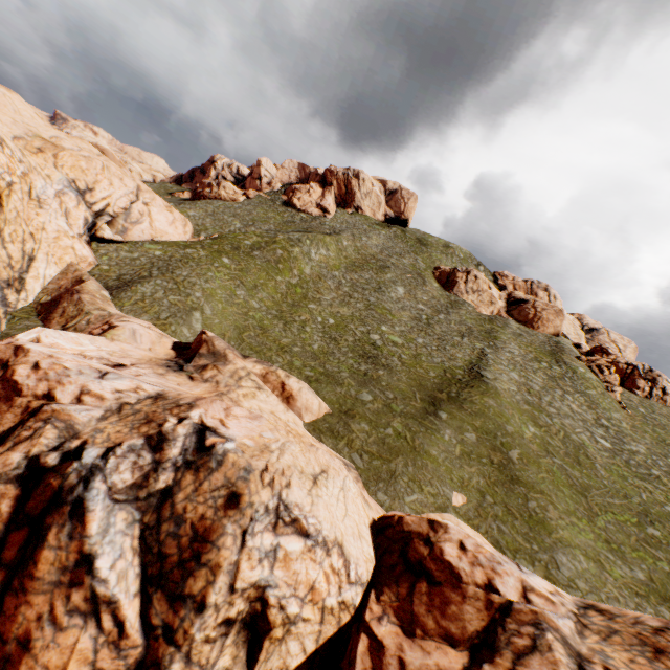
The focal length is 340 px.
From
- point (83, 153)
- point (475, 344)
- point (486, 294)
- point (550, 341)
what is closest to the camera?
point (83, 153)

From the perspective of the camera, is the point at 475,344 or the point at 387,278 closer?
the point at 475,344

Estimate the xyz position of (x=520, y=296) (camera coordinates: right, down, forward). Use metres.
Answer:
(34.72, -7.14, 62.59)

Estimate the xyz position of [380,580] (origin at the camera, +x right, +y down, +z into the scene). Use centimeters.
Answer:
(165, 888, 1212)

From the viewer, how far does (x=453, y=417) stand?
28.1 m

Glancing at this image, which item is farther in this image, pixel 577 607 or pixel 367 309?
pixel 367 309

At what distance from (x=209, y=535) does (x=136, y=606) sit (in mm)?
2248

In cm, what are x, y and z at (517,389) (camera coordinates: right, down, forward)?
(1922, 578, 3525)

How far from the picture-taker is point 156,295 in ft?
97.3

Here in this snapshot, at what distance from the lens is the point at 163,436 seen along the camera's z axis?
37.3 ft

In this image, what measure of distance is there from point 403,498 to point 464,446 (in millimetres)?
8318

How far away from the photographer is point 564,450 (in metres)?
28.6

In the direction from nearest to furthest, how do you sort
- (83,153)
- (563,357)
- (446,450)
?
(446,450) → (83,153) → (563,357)

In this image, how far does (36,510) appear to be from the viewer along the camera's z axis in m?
9.48

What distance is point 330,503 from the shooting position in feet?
40.2

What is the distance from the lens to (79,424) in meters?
11.6

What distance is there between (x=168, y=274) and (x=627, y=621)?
37.1 meters

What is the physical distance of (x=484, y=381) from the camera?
3450 centimetres

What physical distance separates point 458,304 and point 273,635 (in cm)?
5582

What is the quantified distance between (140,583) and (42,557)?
8.46 ft

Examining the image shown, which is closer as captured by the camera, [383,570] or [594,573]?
[383,570]

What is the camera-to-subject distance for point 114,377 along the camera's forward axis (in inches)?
545

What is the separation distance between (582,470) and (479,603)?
22.3 m
